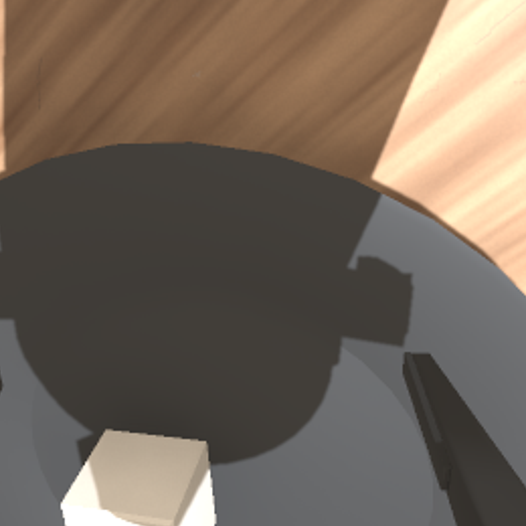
For this frame, decide whether the end effector is aligned with the block at x=140, y=516 to within 4 centimeters. Answer yes or no.
Answer: No.
Operator question: how far should I jog the arm left/right and up/down to center on the spot at pixel x=94, y=13? Measure in centimetres.
Answer: left 3.0 and up 5.2
How far from the tips of my gripper is the plate at x=245, y=365? Measure in centimetres. Number only.
Answer: 8.6
